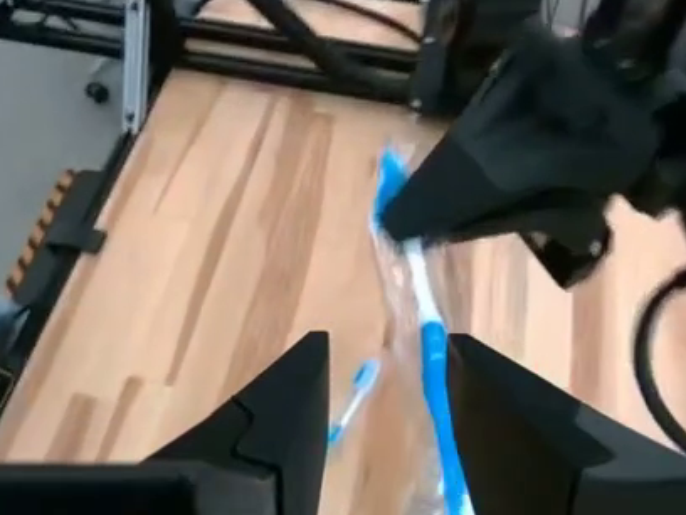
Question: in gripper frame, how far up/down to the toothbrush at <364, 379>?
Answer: Move 22.2 centimetres down.

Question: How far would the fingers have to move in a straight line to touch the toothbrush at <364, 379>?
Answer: That's about 40.1 centimetres.

